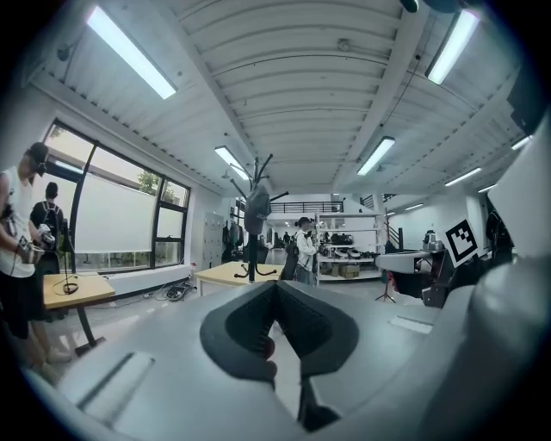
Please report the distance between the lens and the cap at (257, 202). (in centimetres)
61.7 cm.
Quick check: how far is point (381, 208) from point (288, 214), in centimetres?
378.0 cm.
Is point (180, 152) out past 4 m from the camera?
Nope.
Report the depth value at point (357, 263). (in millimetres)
3039 mm.
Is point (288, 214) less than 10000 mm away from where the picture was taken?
Yep.
